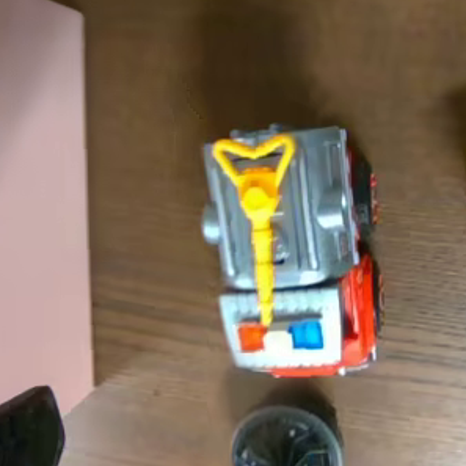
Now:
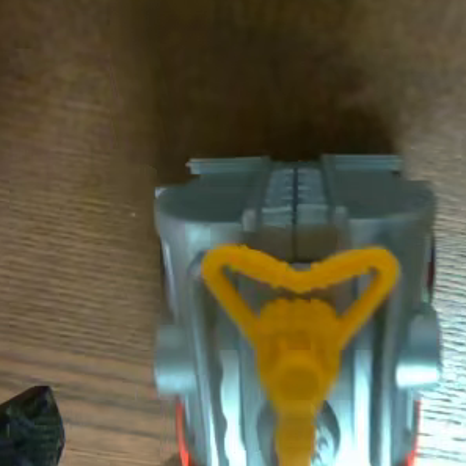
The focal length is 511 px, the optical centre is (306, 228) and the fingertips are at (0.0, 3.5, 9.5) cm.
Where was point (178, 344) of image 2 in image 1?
[213, 212]
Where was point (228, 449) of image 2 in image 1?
[237, 262]
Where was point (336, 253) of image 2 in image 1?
[268, 140]
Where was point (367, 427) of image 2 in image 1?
[307, 249]
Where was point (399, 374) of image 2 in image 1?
[319, 217]
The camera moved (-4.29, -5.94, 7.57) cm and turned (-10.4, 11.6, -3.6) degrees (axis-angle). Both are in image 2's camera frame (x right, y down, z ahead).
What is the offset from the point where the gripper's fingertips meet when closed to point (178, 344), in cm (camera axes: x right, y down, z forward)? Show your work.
Match in image 1: (213, 212)
Lens distortion: small
Corrected for the turn = (213, 212) rotated by (10.4, -11.6, 3.6) degrees = (101, 104)
Parallax in y = 104 - 344 = -240 px
Pixels from centre = 104 - 228 = -124 px
Depth = (focal length * move down - pixels from centre * move ahead) / parallax = (511 * (-5.94) - (-124) * 7.57) / (-240) = (-3035.34 - (-938.68)) / (-240) = -2096.66 / (-240) = 8.7 cm
Right of the camera = (x - centre x) * depth / focal length = (178 - 306) * 8.7 / 511 = -2.2 cm
Down from the camera = (y - centre y) * depth / focal length = (344 - 228) * 8.7 / 511 = 2.0 cm
From the fingertips = (right, down, depth) - fingertips = (-2.2, 2.0, 8.7) - (0.0, 3.5, 9.5) = (-2.2, -1.5, -0.8) cm
Between the fingers? maybe
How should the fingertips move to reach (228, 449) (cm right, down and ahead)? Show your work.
Match in image 1: (237, 262)
Lens distortion: small
Corrected for the turn = (237, 262) rotated by (10.4, -11.6, 3.6) degrees = (127, 160)
Parallax in y = 160 - 449 = -289 px
Pixels from centre = 160 - 228 = -68 px
Depth = (focal length * move down - pixels from centre * move ahead) / parallax = (511 * (-5.94) - (-68) * 7.57) / (-289) = (-3035.34 - (-514.76)) / (-289) = -2520.58 / (-289) = 8.7 cm
Right of the camera = (x - centre x) * depth / focal length = (228 - 306) * 8.7 / 511 = -1.3 cm
Down from the camera = (y - centre y) * depth / focal length = (449 - 228) * 8.7 / 511 = 3.8 cm
From the fingertips = (right, down, depth) - fingertips = (-1.3, 3.8, 8.7) - (0.0, 3.5, 9.5) = (-1.3, 0.3, -0.8) cm
Between the fingers? yes
